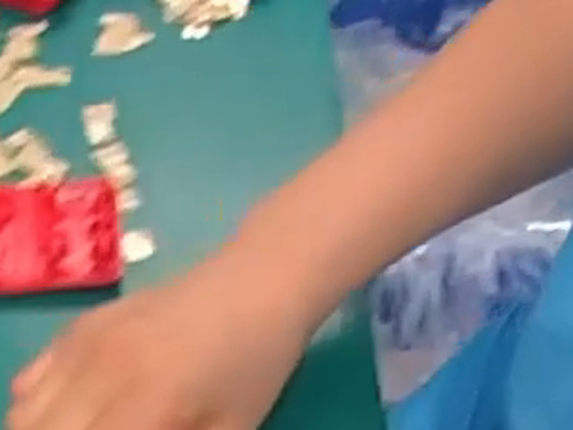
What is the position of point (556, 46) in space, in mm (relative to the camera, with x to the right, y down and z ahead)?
(98, -62, 432)

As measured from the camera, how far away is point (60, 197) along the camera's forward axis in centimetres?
50.9

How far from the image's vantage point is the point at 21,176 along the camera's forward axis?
0.525 m

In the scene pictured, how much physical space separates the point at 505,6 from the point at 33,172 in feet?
0.733

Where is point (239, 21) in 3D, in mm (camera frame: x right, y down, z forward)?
(-26, -105, 624)

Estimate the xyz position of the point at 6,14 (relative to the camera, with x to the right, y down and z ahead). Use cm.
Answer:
(-14.9, -10.7, 59.8)

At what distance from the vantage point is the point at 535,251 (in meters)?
0.729

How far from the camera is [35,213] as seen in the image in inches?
19.58

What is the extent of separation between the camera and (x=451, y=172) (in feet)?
1.413

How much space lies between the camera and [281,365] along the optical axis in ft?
1.314

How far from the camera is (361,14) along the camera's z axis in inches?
39.37

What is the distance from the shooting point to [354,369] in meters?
0.484

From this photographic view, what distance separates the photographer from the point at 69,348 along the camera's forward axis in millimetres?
392

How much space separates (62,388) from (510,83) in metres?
0.198
